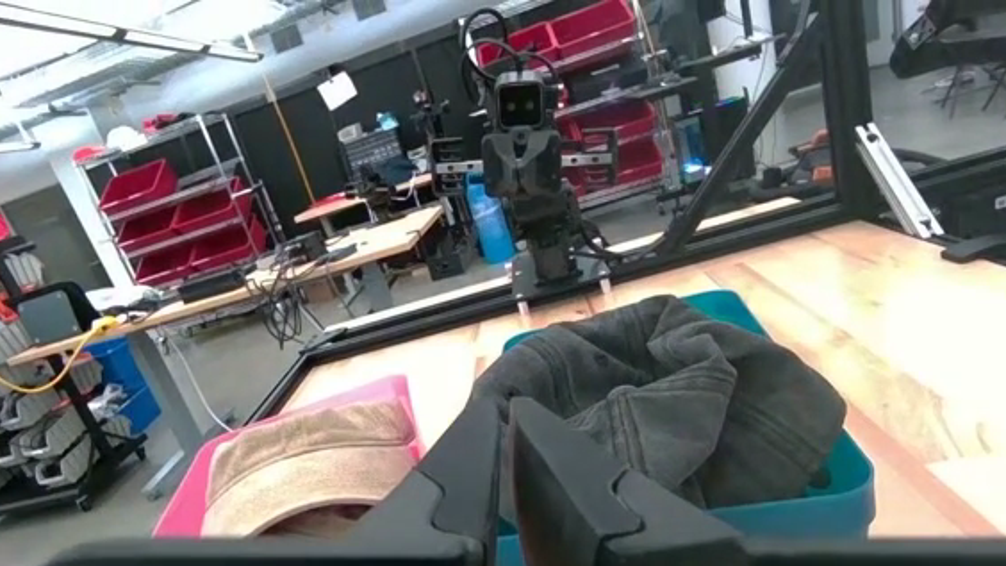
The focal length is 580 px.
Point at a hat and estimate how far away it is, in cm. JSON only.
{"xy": [327, 457], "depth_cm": 37.8}
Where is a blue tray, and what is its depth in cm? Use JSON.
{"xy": [833, 511], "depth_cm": 23.6}
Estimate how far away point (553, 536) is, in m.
0.077
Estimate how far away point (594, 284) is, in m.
0.736
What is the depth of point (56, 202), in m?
4.682
